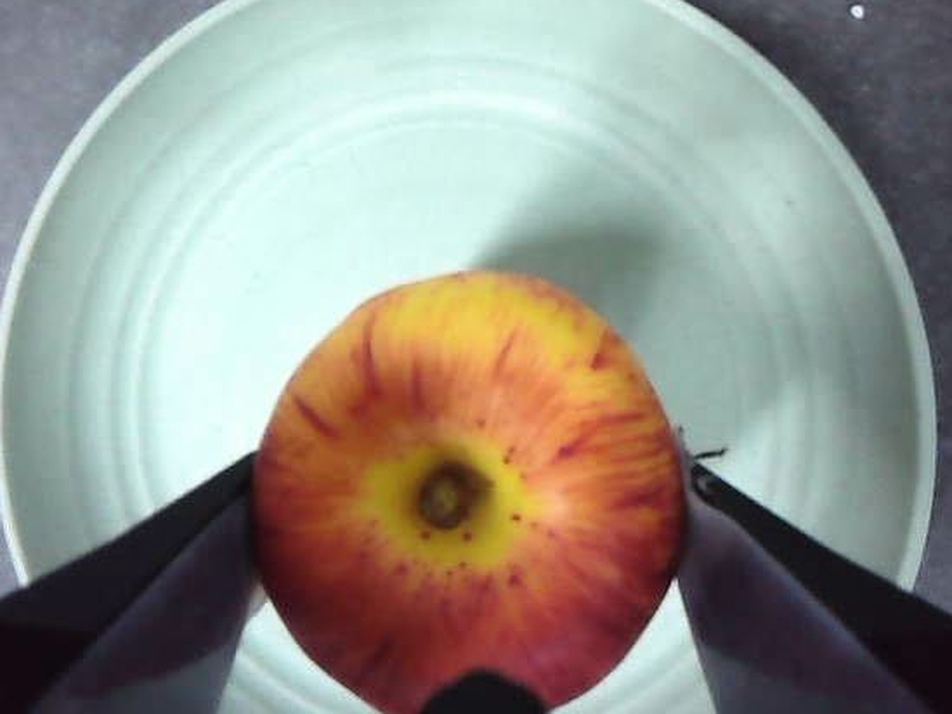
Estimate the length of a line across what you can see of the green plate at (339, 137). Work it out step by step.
Real size ≈ 18.6 cm
Edge pixels: (17, 260), (903, 264)
Size in the image = √((903 - 17)² + (264 - 260)²) = 886 px
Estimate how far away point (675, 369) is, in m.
0.175
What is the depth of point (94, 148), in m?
0.173
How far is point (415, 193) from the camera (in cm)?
18.4
